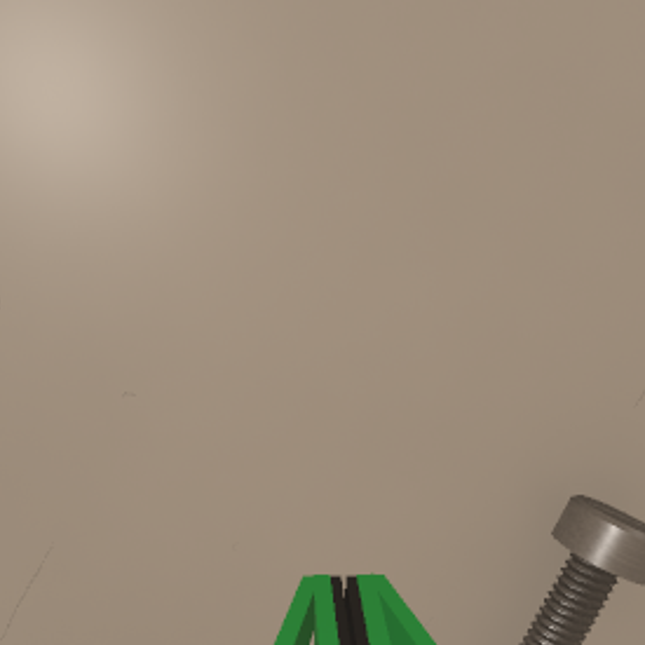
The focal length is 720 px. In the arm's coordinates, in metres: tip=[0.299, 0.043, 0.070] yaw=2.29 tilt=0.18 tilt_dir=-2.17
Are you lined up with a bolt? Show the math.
Bolt: pixel (573, 606)
Where the gripper would land: (333, 496)
Gap right in the image ≈ 0.053 m
Gap up in the image ≈ -0.021 m
Image right, in the arm's axes = (cos(yaw), sin(yaw)) = (cos(2.29), sin(2.29)) = (-0.659, 0.752)
Image up, in the arm's axes = (-sin(yaw), cos(yaw)) = (-0.752, -0.659)
Move = gap right × image right + gap up × image up = 0.053 × (-0.659, 0.752) + (-0.021) × (-0.752, -0.659) = (-0.019, 0.054) m
Goal = tip + move = (0.299, 0.043) + (-0.019, 0.054) = (0.280, 0.097) m
Length of the move = √((-0.019)² + 0.054²) = 0.057 m
Lined up (within 0.02 m)? 0.057 ≥ 0.02, so no
